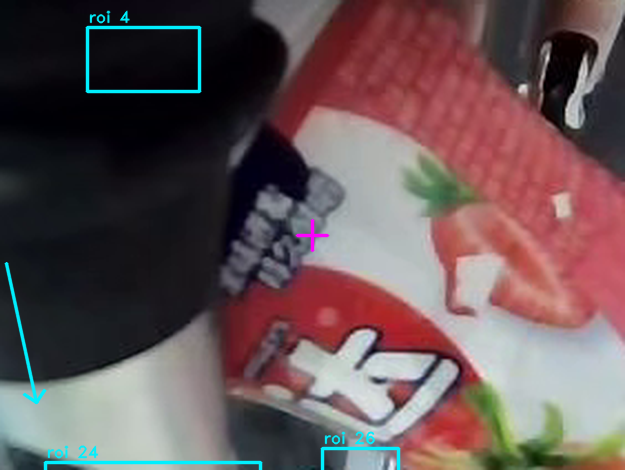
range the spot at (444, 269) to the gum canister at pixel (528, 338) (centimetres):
1.4
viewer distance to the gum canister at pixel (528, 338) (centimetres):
8.6
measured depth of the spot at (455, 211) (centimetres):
8.4
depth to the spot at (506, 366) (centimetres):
8.7
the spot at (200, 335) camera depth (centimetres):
7.1
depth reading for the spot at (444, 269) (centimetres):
8.4
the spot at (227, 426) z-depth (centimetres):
8.0
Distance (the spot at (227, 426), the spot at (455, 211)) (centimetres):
3.8
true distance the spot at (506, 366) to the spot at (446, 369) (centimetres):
0.8
